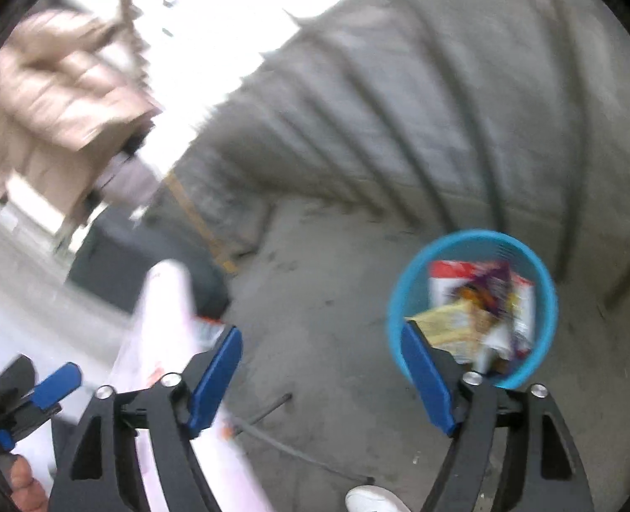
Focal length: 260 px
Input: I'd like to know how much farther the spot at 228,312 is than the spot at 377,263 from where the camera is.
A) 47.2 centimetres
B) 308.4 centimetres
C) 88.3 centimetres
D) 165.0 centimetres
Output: A) 47.2 centimetres
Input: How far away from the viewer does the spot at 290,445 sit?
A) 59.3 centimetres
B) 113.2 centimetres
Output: A) 59.3 centimetres
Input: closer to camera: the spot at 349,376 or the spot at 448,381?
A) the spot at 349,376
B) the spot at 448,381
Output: B) the spot at 448,381
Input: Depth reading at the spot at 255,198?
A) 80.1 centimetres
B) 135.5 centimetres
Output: B) 135.5 centimetres
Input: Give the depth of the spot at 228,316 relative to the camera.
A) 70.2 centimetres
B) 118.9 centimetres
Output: B) 118.9 centimetres
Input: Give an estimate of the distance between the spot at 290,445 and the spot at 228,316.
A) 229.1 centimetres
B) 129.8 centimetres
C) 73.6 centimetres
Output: C) 73.6 centimetres
